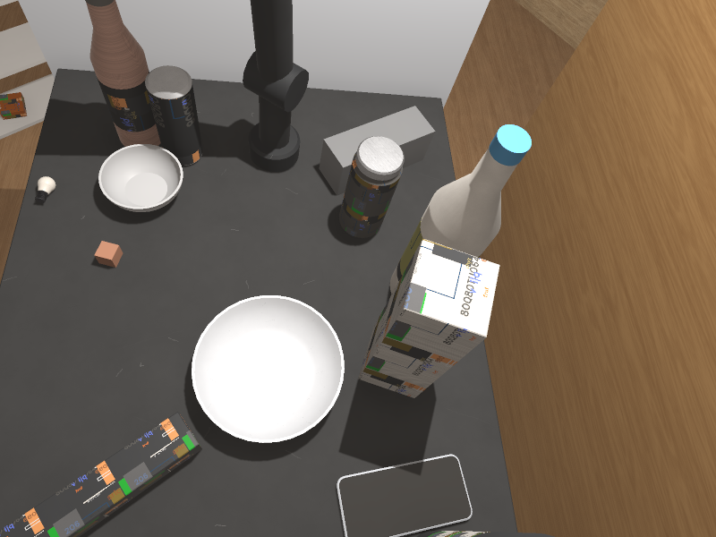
**How far from the camera would you say the block near (392, 127) is? In cm, please. Return JSON.**
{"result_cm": 72.2}

**Tell me how far into the scene the bowl near (268, 369) sits, measured from the camera. In cm, please. Return JSON.**
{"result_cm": 60.5}

**Could you work out the distance between the block near (392, 127) and the box near (430, 319)? In cm, please. Return JSON.**
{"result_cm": 38.4}

**Tell me the distance from the camera to the can near (175, 112). In cm, please. Return JSON.**
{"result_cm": 62.0}

**How far is the spot at pixel (489, 426) from me, looking through this camera? In cm, please. Return JSON.**
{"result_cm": 62.2}

**Taking 30 cm as the threshold, is the box near (430, 319) beyond it from the camera? Return JSON.**
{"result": true}

**For the log: distance between the bowl near (268, 369) and the can near (175, 112)? In cm, please. Return JSON.**
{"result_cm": 32.7}

**Depth to the spot at pixel (411, 153), please. In cm, please. Return JSON.**
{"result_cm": 75.0}

